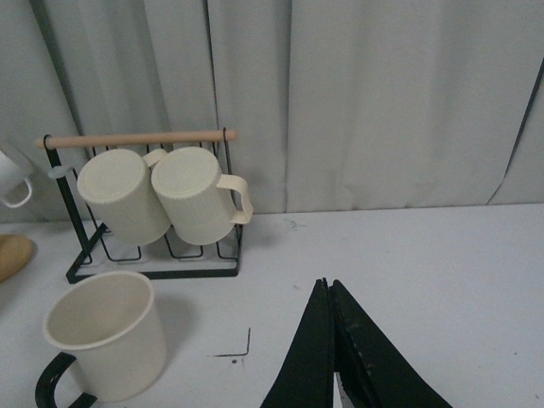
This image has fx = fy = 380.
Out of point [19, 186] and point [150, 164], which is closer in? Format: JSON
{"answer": "point [150, 164]"}
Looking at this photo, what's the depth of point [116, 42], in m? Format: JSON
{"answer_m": 0.446}
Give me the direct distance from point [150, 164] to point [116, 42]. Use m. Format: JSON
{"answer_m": 0.156}
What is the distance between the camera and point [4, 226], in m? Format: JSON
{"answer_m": 0.620}
